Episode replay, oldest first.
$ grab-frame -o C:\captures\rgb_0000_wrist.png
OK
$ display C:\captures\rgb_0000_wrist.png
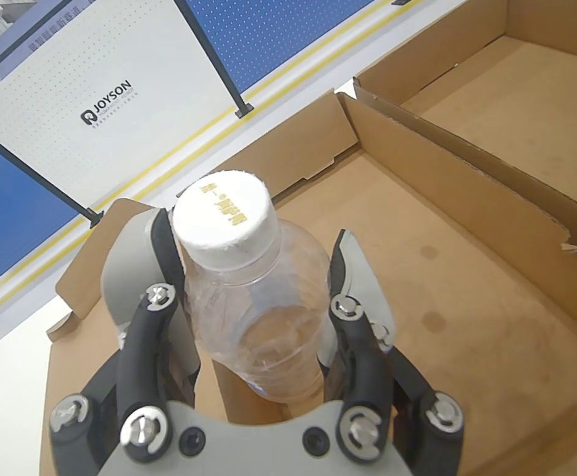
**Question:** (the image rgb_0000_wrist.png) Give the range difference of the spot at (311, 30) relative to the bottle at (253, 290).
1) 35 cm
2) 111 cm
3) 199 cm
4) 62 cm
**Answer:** 3

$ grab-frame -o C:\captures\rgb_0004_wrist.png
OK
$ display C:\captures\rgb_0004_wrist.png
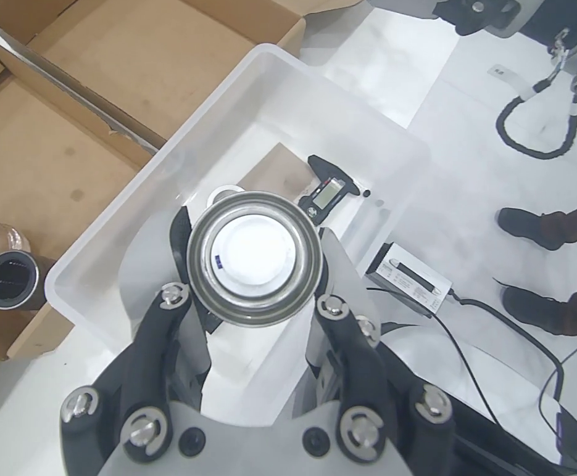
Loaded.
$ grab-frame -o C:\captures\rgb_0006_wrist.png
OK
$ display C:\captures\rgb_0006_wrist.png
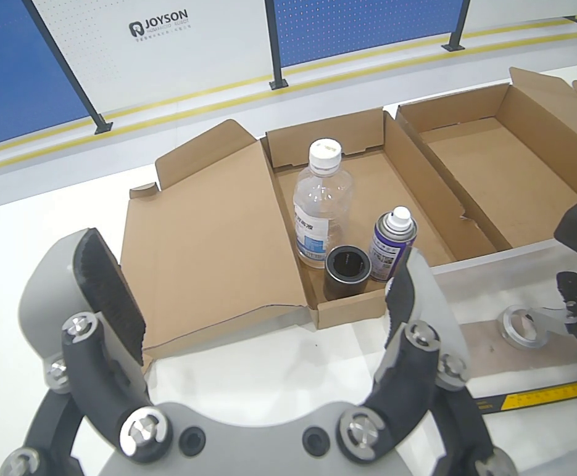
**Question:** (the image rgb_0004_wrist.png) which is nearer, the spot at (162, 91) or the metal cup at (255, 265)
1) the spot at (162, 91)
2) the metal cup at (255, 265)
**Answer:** 2

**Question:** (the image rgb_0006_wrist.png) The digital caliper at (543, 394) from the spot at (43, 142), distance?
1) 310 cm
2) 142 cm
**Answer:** 1

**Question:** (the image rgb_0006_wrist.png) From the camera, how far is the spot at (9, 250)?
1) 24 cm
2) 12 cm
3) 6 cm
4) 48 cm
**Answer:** 4

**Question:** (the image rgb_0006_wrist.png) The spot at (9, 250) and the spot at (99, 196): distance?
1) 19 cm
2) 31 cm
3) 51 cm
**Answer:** 1

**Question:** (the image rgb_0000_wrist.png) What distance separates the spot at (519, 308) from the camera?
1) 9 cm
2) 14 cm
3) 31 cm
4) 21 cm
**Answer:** 4

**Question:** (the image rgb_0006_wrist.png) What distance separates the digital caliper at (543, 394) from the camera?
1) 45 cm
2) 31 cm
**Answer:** 2

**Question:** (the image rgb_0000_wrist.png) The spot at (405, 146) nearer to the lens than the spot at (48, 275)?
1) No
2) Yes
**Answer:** 2

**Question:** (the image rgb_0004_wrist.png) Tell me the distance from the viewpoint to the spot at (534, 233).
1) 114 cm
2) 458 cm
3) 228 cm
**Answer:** 1

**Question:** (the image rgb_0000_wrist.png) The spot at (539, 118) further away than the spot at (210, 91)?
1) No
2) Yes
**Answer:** 1

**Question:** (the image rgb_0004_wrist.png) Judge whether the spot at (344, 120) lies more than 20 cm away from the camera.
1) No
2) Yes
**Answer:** 2

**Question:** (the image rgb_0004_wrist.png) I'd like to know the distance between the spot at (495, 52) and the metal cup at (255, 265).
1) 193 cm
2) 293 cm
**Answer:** 1

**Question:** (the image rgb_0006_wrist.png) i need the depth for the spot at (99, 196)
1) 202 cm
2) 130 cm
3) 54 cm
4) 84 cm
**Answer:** 3

